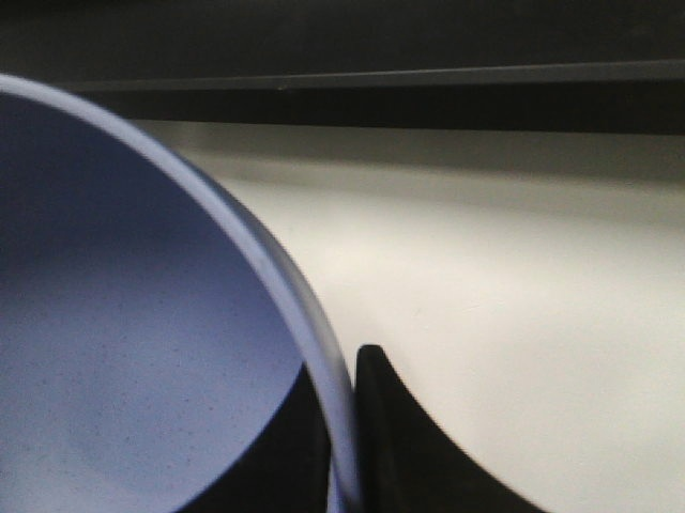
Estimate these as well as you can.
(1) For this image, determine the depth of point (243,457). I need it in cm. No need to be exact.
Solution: Along the camera's viewing axis, point (243,457) is 7 centimeters out.
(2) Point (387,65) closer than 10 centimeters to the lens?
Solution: No.
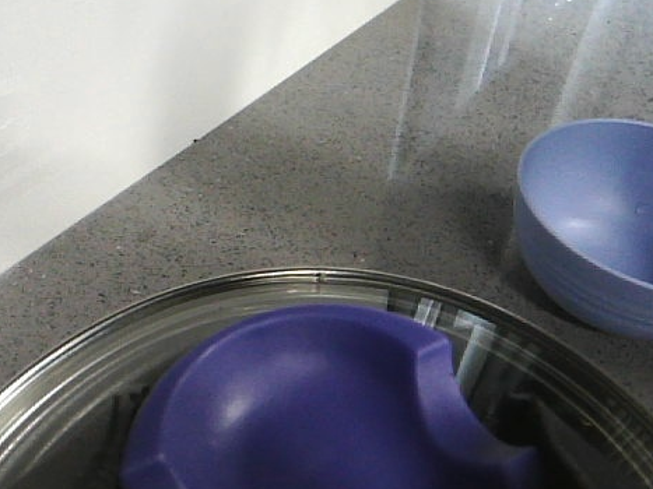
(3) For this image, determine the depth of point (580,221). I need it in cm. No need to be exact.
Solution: Along the camera's viewing axis, point (580,221) is 42 centimeters out.
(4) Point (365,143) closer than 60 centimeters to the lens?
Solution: Yes.
